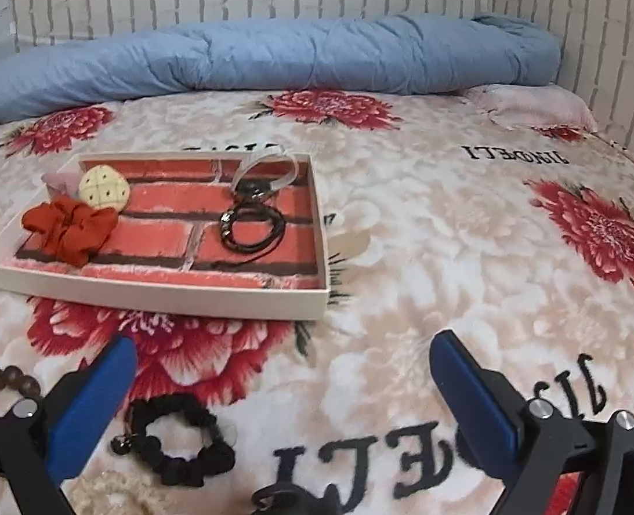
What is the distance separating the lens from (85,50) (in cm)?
65.7

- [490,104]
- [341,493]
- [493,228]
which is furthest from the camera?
[490,104]

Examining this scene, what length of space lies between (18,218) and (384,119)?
0.615m

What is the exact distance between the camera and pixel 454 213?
404 millimetres

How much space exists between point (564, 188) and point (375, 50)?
534 millimetres

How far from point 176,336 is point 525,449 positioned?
250 millimetres

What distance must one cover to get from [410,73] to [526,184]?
0.443 metres

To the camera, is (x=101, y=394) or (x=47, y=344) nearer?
(x=101, y=394)

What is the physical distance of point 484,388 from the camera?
0.079 metres

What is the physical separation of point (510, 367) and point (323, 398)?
150 mm

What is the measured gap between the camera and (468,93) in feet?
2.646

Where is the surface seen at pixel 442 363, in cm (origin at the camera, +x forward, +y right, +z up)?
(10.4, 3.9, -3.3)

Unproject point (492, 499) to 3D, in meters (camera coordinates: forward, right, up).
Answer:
(0.166, 0.113, -0.153)

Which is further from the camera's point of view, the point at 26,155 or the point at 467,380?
the point at 26,155

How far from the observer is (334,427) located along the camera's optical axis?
212 mm

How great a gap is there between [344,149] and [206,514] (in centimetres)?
47.2

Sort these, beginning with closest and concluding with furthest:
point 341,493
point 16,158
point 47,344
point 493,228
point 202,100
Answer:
point 341,493 < point 47,344 < point 493,228 < point 16,158 < point 202,100

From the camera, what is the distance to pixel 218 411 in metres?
0.213

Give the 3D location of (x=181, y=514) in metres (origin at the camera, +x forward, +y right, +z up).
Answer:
(0.153, -0.071, -0.148)

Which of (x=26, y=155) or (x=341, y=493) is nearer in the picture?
(x=341, y=493)

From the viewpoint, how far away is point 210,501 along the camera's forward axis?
164 mm

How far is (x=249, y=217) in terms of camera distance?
1.223ft

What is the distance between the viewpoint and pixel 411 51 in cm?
74.9
